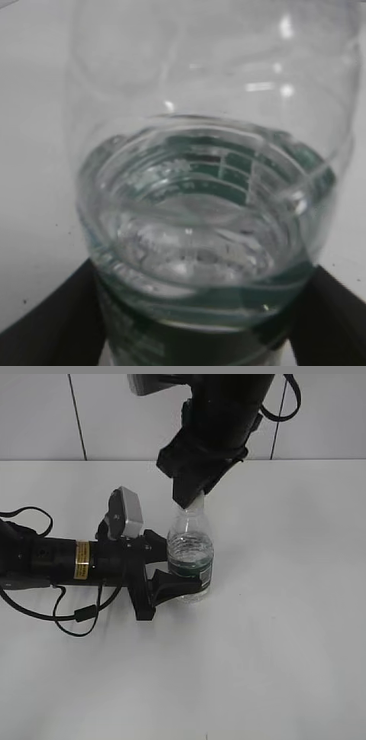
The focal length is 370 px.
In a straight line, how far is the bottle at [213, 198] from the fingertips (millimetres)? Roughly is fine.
81 mm.
